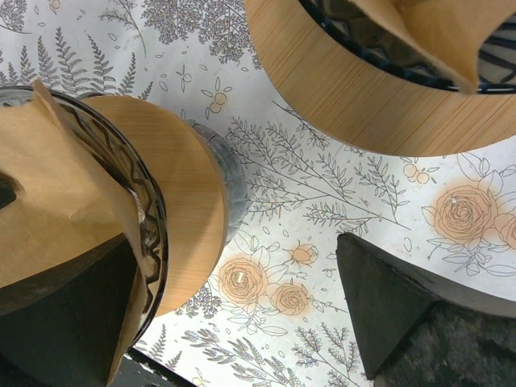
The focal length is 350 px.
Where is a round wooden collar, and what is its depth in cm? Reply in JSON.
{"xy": [179, 160], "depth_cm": 17.0}
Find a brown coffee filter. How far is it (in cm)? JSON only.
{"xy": [72, 210], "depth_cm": 15.4}
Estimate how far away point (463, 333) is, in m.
0.07
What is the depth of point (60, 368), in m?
0.09
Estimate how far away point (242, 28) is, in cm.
26.0
